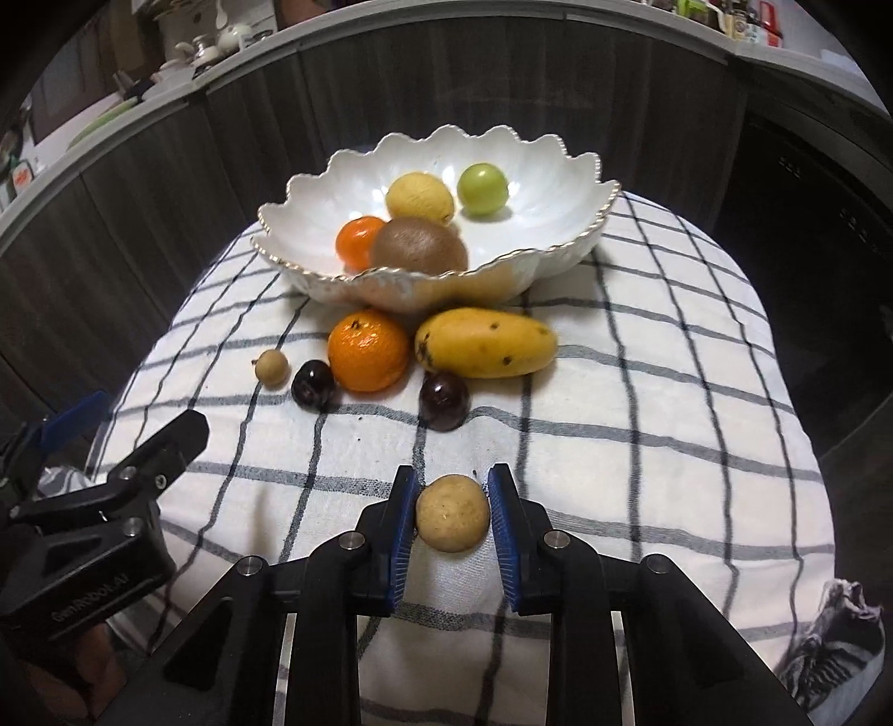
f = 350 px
- Does the orange @ x=370, y=349 fall short of being as close to the camera as the green fruit @ x=481, y=187?
- no
- Scrolling through this picture from its upper end, which of the green fruit @ x=481, y=187 or the orange @ x=370, y=349 do you come across first?
- the green fruit
- If y coordinates were measured upward from the bottom edge of the photo, which of the green fruit @ x=481, y=187 or the orange @ x=370, y=349 would have the larger y?
- the green fruit
